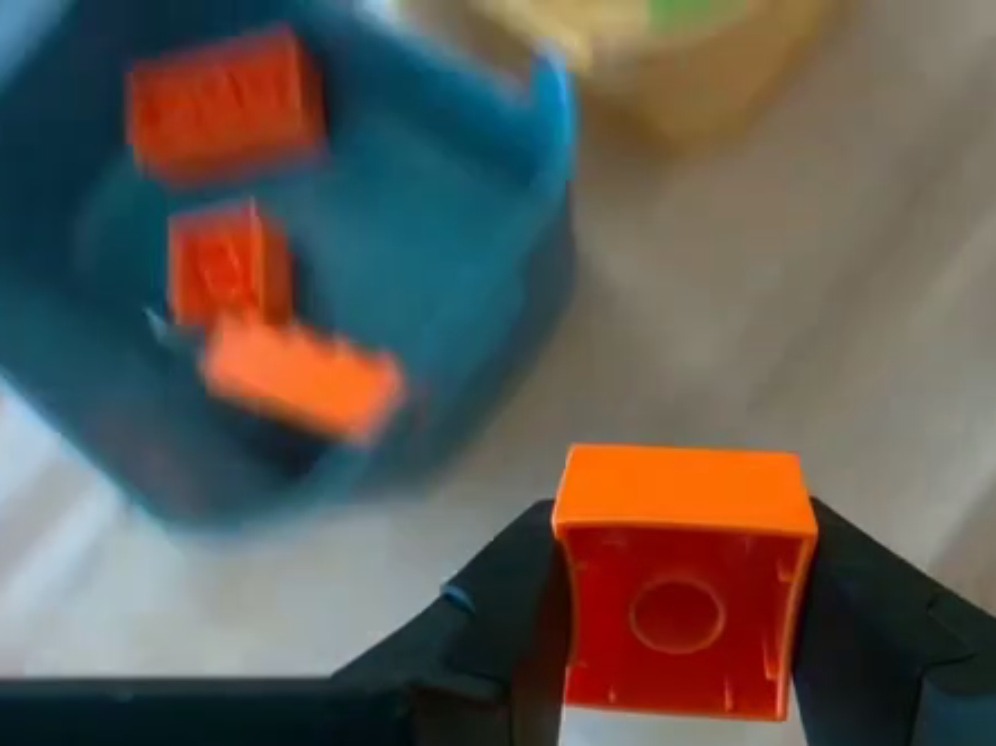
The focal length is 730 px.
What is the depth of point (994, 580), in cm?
20.7
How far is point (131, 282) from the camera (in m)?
0.27
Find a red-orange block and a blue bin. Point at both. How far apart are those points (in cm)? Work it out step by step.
Red-orange block: at (683, 526), depth ≈ 8.6 cm
Blue bin: at (23, 212), depth ≈ 25.7 cm
Gap in the image plane ≈ 23.3 cm
Depth gap = 25.7 − 8.6 = 17.1 cm
Straight-line distance = √(gap in the image plane² + depth gap²) = √(23.3² + 17.1²) = 28.9 cm
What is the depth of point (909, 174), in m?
0.24
